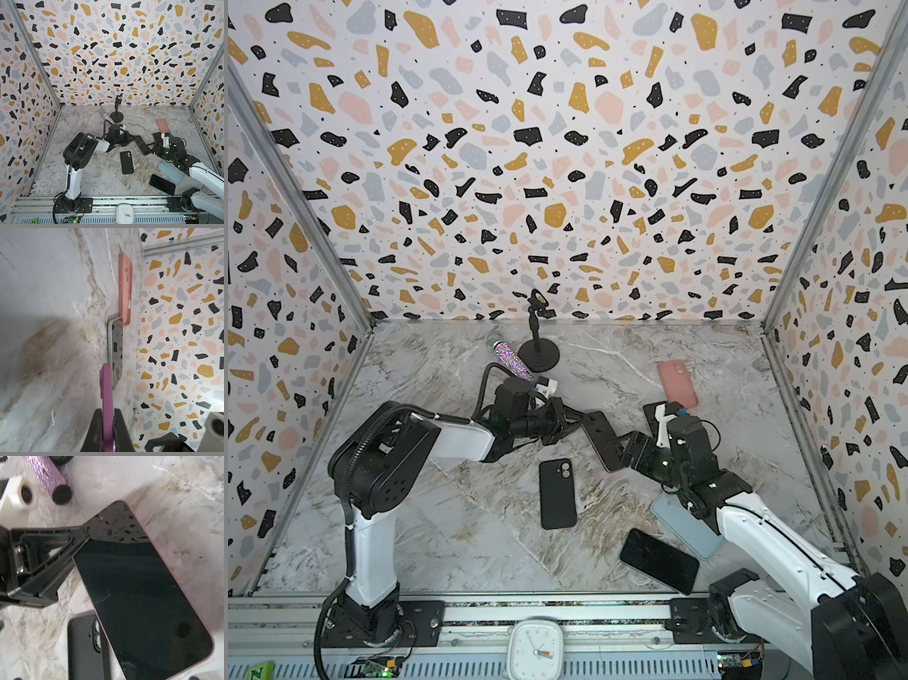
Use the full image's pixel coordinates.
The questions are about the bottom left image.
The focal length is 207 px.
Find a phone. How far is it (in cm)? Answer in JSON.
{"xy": [144, 605], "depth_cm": 15.1}
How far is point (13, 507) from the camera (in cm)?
24.0
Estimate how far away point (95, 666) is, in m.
0.260
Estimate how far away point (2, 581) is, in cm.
19.5
